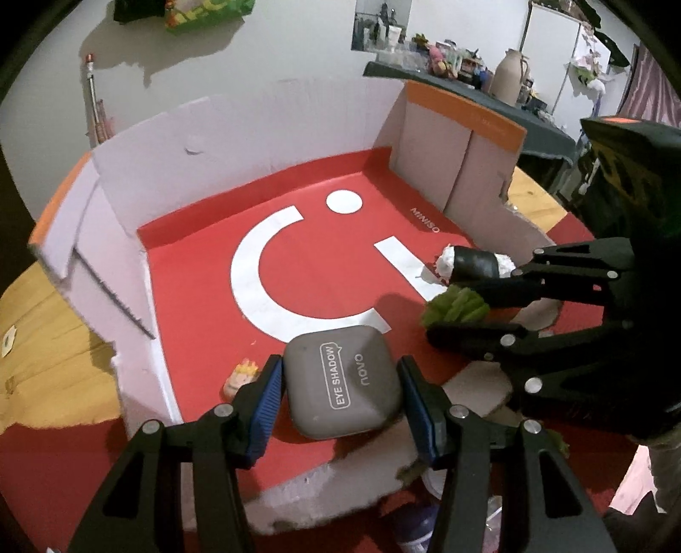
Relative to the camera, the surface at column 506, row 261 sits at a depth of 6 in.
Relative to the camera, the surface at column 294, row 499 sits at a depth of 4 in.
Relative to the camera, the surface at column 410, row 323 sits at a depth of 6 in.
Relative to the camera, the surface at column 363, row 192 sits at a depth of 9 in.
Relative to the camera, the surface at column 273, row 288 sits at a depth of 7 in.
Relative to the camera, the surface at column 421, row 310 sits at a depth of 7 in.
